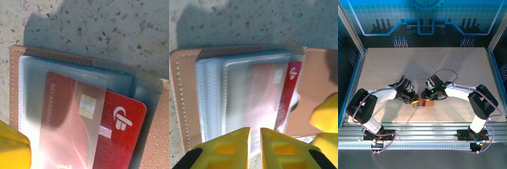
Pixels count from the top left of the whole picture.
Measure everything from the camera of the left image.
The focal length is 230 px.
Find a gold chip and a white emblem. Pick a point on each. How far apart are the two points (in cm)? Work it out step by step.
Gold chip: pixel (88, 106), depth ~ 11.2 cm
White emblem: pixel (121, 116), depth ~ 10.2 cm
Offset across the image ~ 1.5 cm
Depth offset = 11.2 - 10.2 = 1.0 cm
Total distance = sqrt(offset across the image**2 + depth offset**2) = sqrt(1.5**2 + 1.0**2) = 1.8 cm
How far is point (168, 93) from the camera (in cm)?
10.1
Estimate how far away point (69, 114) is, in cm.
12.0
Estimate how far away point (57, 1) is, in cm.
12.4
